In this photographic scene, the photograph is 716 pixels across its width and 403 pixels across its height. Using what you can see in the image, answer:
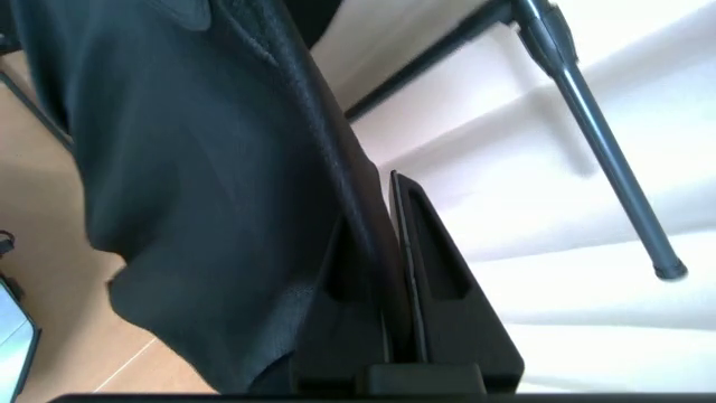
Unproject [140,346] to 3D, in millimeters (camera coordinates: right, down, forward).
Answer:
(-631, 419, 1039)

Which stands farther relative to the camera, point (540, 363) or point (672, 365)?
point (540, 363)

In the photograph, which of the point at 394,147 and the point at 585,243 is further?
the point at 394,147

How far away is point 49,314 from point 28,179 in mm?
369

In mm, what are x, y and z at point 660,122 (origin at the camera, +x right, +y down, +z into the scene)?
(365, -97, 421)

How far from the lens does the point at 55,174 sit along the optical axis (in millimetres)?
1004

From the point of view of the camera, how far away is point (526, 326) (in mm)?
774

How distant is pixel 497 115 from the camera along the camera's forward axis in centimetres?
58.7

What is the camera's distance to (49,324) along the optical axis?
926mm

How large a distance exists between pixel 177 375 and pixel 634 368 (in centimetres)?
116.3

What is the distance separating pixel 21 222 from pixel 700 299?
145.5cm

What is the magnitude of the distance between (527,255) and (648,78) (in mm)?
349

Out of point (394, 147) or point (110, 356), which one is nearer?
point (394, 147)

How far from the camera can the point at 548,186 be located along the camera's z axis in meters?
0.553

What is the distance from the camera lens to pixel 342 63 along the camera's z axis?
0.699 meters

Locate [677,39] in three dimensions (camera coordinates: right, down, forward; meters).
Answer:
(0.344, -0.175, 0.376)

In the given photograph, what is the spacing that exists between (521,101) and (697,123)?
211 mm

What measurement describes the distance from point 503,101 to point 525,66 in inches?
2.73

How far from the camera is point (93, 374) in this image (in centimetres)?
96.2

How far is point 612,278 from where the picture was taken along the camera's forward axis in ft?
1.916

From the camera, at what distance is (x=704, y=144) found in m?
0.408
